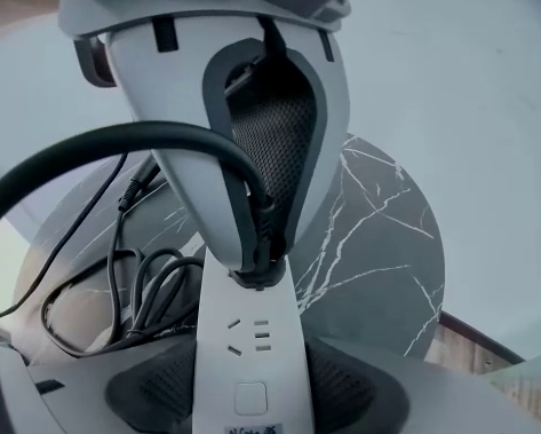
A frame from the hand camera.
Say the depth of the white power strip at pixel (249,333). Close to 7.4 cm.
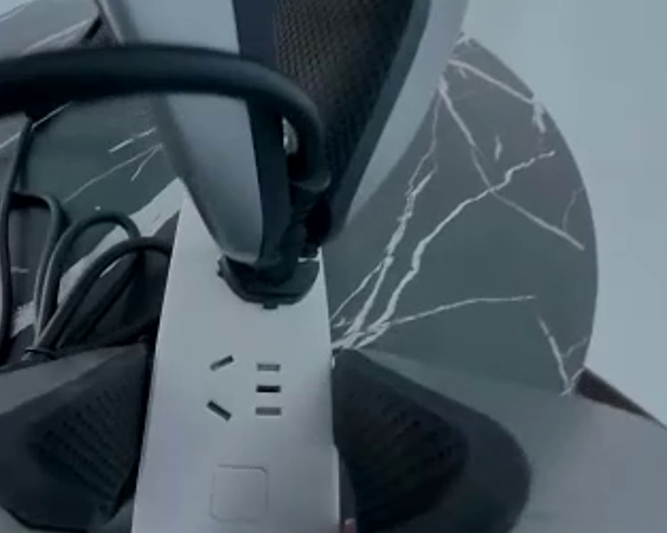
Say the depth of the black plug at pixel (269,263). Close to 10.4 cm.
